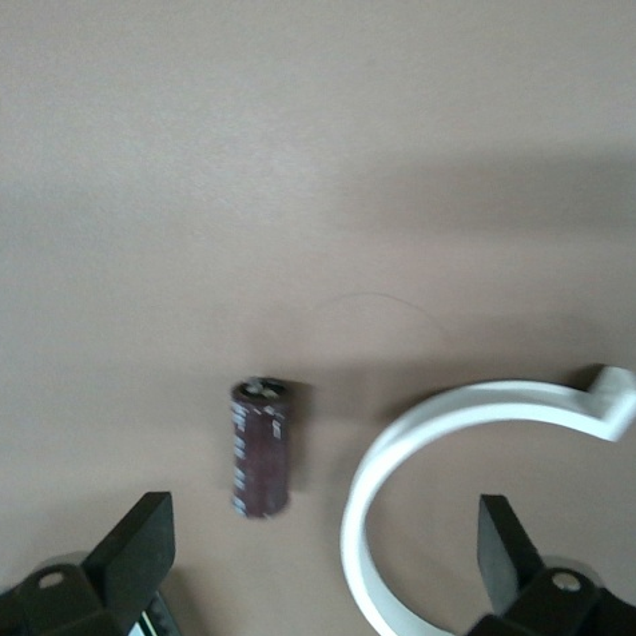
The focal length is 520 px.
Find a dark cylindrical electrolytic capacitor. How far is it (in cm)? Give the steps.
Position in the image: (261, 400)
Opposite edges: (261, 378), (261, 516)
Size in pixels = 516 − 378 = 138 px
Physical size ≈ 6.5 cm
Depth = focal length × physical size / size in pixels = 520 × 6.5 / 138 = 24.5 cm
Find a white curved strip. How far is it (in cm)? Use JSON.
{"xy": [601, 413], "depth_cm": 22.2}
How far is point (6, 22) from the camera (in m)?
0.22
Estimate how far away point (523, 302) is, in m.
0.23
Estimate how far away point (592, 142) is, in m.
0.21
